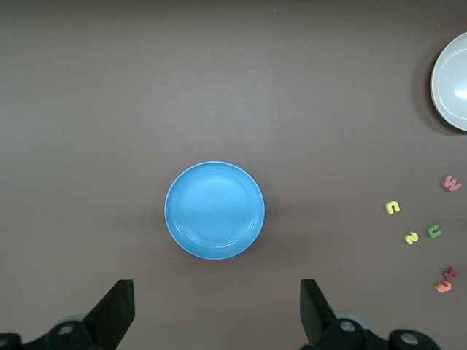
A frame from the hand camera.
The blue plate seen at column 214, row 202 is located 0.415 metres from the end effector's fingertips.
